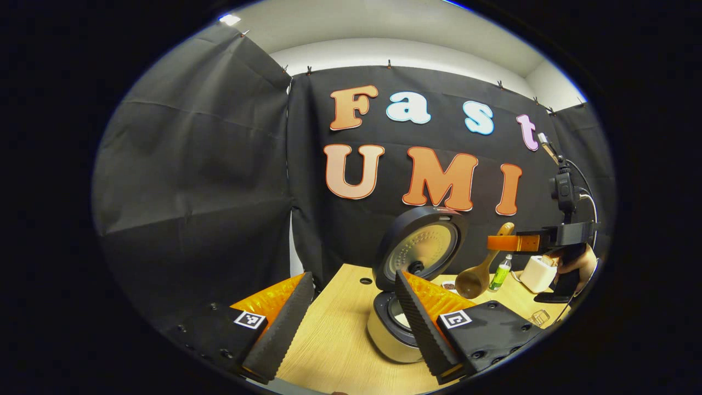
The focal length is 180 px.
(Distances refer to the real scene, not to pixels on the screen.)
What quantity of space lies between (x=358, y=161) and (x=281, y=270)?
86.7 cm

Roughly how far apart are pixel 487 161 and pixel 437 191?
14.12 inches

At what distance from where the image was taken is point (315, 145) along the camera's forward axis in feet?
3.28

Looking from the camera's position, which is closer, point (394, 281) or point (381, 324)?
point (381, 324)

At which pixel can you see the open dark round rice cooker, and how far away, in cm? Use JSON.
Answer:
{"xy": [424, 247], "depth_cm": 37.8}

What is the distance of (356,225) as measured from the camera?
0.96 meters

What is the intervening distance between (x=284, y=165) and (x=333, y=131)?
0.37m

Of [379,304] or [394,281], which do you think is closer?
[379,304]

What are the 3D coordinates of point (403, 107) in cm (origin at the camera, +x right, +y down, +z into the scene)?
(28.8, -57.6, 80.0)

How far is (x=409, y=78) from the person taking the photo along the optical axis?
0.77 meters

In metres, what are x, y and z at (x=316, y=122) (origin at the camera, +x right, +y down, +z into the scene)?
(-0.209, -0.543, 0.959)

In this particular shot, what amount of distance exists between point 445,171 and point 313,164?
73.9 cm

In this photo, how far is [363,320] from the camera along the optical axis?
440mm

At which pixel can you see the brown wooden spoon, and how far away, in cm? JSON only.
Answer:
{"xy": [476, 278], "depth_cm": 26.5}

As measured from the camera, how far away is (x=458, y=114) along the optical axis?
722mm

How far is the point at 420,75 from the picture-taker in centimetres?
74.5

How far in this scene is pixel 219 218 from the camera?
530mm

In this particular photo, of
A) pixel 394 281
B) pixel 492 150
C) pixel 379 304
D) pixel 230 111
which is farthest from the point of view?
pixel 492 150

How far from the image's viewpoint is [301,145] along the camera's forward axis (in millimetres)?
981
